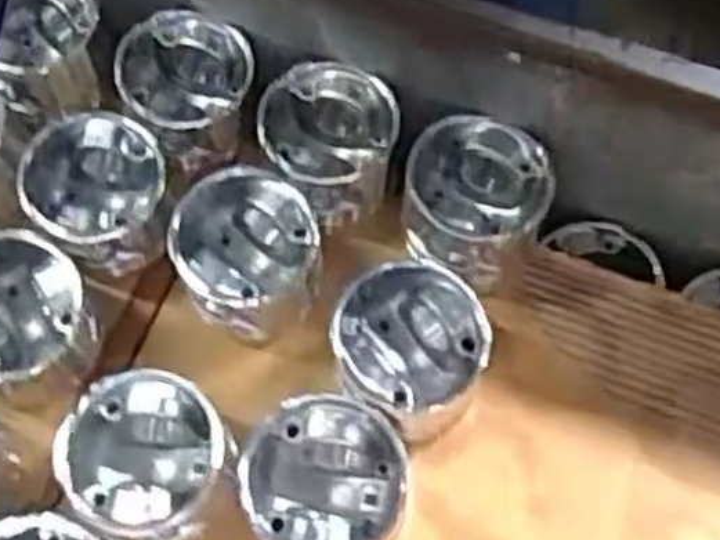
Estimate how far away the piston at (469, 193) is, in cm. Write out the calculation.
Edges: (477, 115), (478, 292)
Actual size ≈ 12.0 cm
Size in the image = √((478 − 477)² + (292 − 115)²) = 177 px
Focal length ≈ 1010 px
Depth = focal length × actual size / size in the image = 1010 × 12.0 / 177 = 68.5 cm
